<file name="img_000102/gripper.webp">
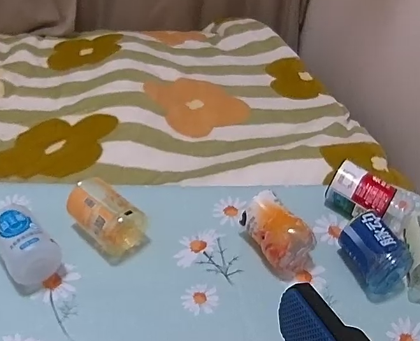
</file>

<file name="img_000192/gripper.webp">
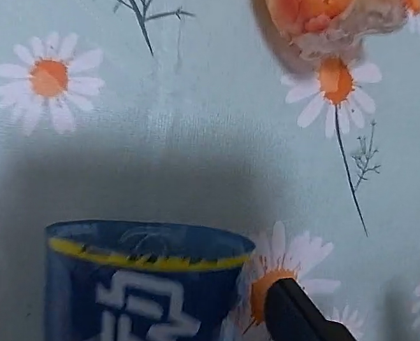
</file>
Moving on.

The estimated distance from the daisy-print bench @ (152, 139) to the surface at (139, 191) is 21 mm.
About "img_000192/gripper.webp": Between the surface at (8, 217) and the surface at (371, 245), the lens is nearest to the surface at (8, 217).
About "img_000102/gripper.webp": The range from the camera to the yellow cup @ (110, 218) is 407 mm.
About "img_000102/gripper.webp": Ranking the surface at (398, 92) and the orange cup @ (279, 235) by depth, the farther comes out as the surface at (398, 92).
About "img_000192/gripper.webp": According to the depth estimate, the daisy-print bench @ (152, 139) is 150 mm from the camera.
